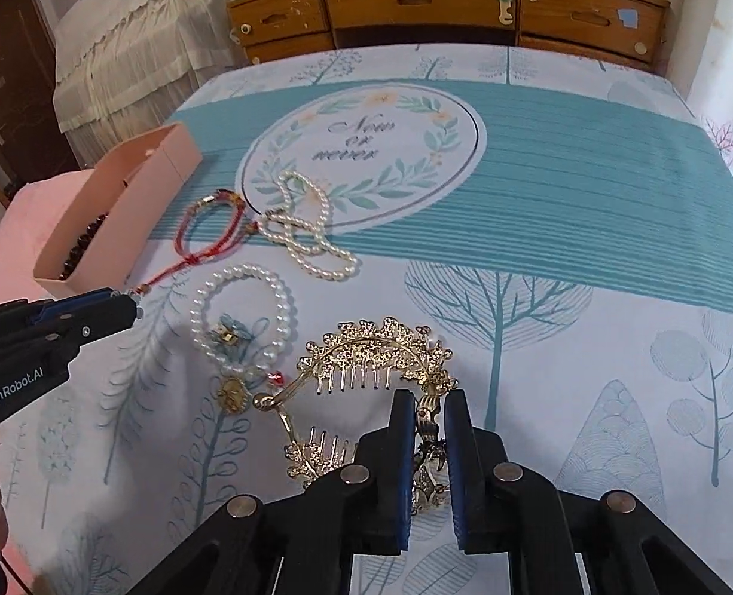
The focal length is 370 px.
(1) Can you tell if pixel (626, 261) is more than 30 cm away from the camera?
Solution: No
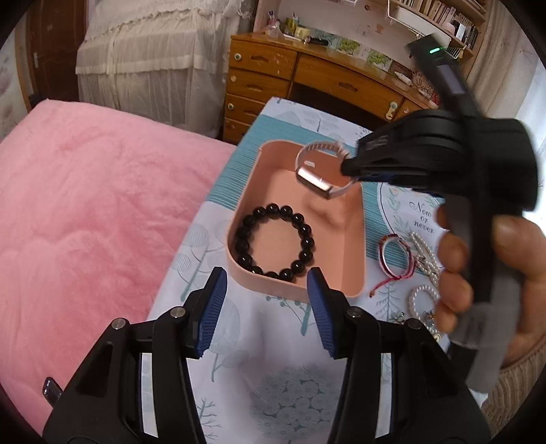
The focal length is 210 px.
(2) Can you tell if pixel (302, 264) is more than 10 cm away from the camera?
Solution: Yes
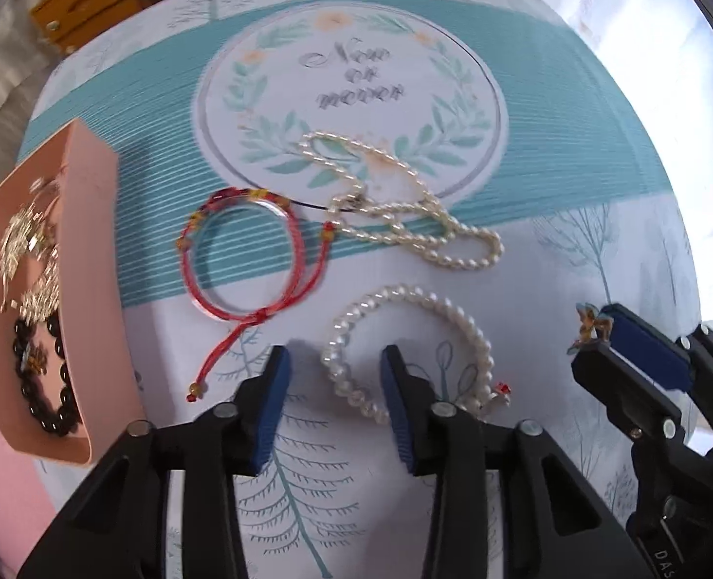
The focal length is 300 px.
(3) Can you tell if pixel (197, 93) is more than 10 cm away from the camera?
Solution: Yes
